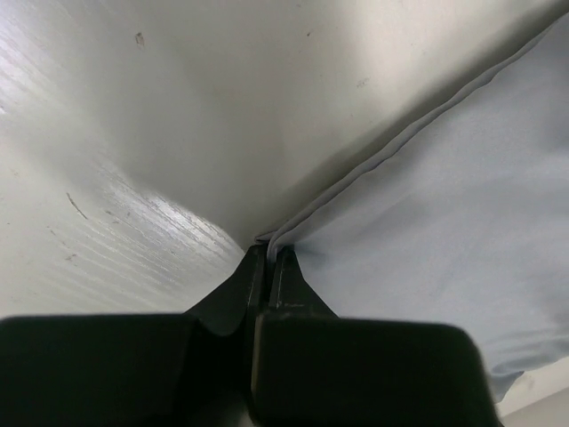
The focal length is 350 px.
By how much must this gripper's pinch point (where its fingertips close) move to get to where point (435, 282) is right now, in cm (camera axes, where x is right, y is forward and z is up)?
(10.1, 6.9, -2.5)

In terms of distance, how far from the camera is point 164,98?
0.096 m

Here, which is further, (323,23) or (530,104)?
(530,104)

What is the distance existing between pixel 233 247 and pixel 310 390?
117mm

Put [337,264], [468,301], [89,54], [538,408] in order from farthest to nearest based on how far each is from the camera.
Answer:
[538,408]
[468,301]
[337,264]
[89,54]

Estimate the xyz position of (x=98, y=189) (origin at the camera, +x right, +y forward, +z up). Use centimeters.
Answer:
(-5.8, 10.9, 0.9)

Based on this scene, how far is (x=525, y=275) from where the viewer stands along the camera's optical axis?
0.246 m

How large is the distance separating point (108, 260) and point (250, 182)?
0.061m

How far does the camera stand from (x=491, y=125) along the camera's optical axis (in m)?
0.132

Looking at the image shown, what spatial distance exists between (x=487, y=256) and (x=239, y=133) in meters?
0.180

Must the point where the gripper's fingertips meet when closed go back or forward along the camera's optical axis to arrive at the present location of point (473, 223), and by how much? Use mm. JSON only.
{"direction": "forward", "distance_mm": 31}

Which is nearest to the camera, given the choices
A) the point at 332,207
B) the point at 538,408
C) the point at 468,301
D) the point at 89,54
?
the point at 89,54

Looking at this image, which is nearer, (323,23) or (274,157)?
(323,23)

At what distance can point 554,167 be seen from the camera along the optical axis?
0.529 ft

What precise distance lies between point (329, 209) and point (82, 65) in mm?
94

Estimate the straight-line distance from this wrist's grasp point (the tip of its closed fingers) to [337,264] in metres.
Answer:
0.041

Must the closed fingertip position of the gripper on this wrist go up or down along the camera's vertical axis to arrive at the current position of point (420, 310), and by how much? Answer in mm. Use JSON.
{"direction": "down", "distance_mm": 49}

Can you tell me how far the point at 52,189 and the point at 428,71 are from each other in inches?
4.87

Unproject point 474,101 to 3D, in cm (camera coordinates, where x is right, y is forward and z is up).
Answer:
(6.7, 12.2, 4.0)

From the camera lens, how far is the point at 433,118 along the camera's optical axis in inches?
4.93

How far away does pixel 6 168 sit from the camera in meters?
0.096

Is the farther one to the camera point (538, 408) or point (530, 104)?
point (538, 408)

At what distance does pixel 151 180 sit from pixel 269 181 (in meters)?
0.040

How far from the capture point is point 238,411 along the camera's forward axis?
0.076 metres

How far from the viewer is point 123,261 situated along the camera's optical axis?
133 mm

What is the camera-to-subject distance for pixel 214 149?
0.364ft

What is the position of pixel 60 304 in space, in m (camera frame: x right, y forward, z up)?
(-0.089, 0.138, -0.035)
